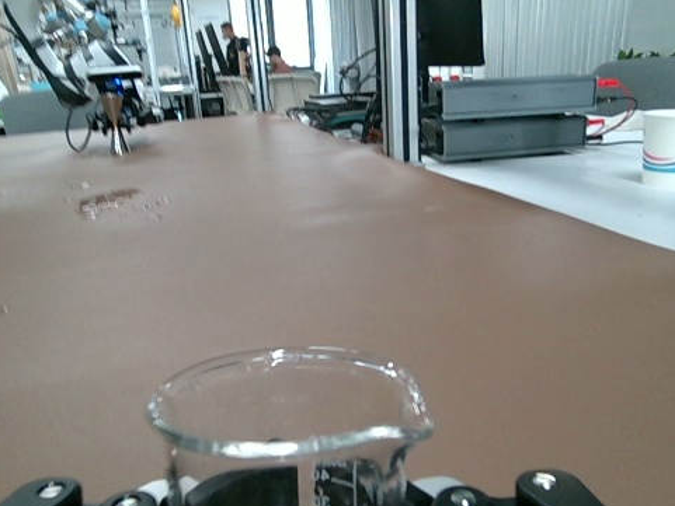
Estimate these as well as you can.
[request] How far is the point at (340, 111) located from the cup located at (291, 428)?
[reply] 54.5 inches
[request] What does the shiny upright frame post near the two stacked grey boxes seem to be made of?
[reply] It seems to be made of metal, probably aluminium.
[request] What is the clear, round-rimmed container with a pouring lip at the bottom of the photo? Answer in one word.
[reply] Beaker
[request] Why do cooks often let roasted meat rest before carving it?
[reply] Resting helps the meat hold on to its juices when it is cut.
[request] What's the 3D distance the point at (157, 292) to the point at (602, 244)?
[reply] 13.6 inches
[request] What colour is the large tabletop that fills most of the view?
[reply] The large tabletop is brown.
